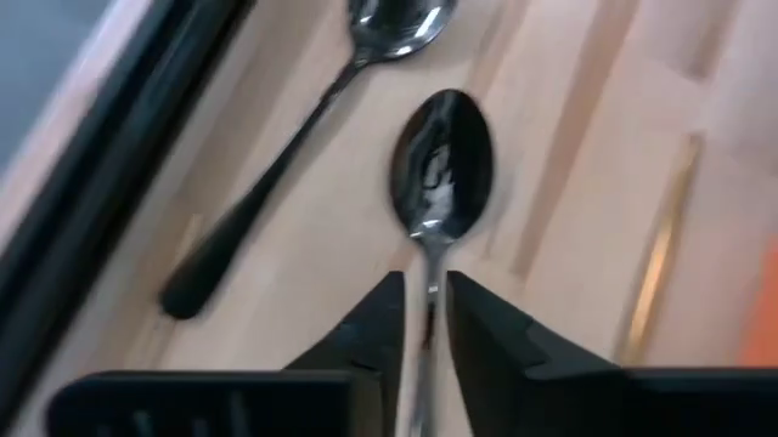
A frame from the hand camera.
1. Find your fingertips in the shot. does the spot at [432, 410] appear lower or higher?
lower
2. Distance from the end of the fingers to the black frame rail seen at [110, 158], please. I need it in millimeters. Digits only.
110
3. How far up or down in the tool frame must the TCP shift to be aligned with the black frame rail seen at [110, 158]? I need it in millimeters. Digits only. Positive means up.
32
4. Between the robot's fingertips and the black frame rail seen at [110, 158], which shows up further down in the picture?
the robot's fingertips
